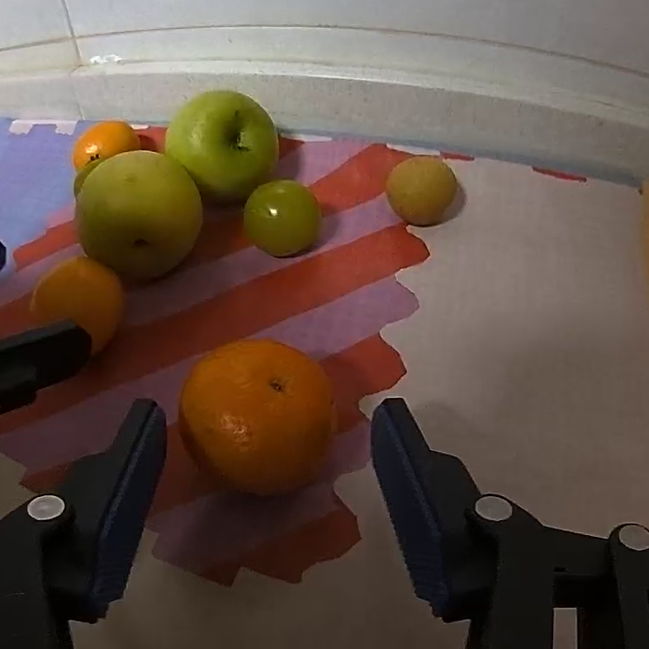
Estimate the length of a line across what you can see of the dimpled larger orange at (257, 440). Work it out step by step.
Actual span ≈ 4.0 cm
Endpoints: (257, 339), (257, 495)
Span in pixels = 495 − 339 = 156 px
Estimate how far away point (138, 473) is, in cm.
9.4
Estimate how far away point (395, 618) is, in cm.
10.4
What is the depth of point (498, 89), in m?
0.196
